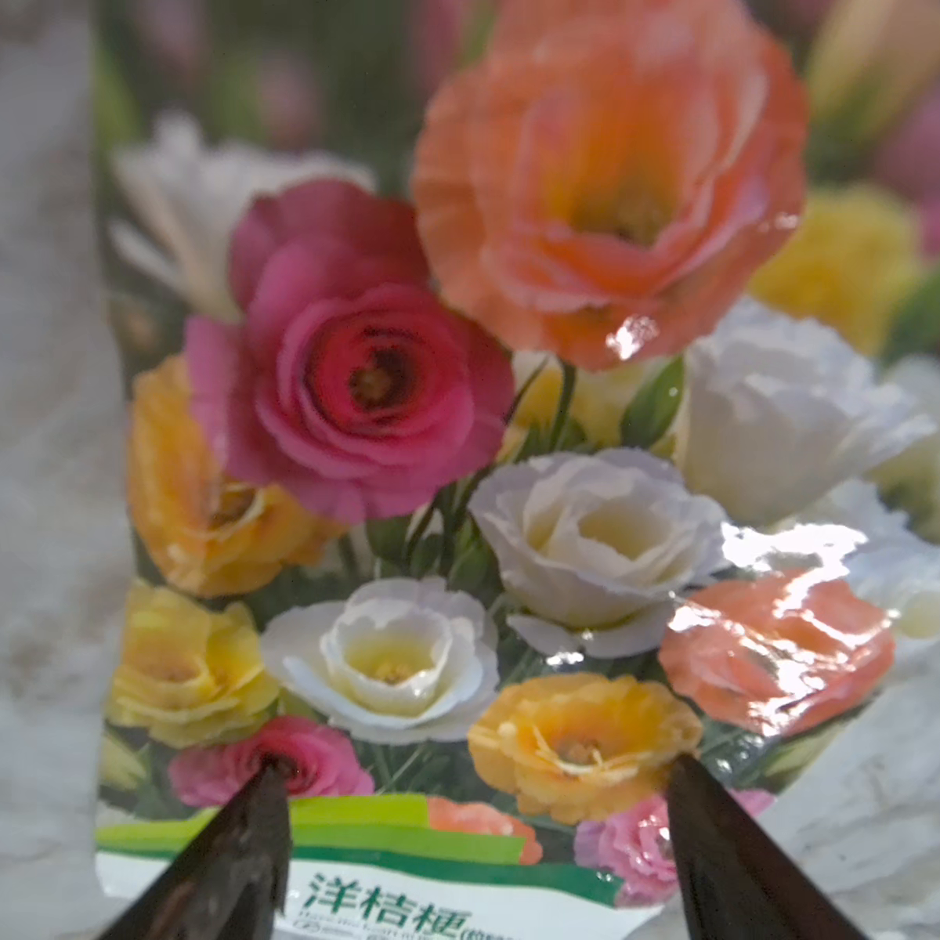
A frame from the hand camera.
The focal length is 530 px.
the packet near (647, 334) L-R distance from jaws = Right: 1.8 centimeters
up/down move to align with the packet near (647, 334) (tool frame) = Up: 7.6 centimeters
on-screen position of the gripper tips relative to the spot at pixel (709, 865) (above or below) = Above
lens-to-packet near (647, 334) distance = 5.6 centimeters
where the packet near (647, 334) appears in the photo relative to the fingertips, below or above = Above
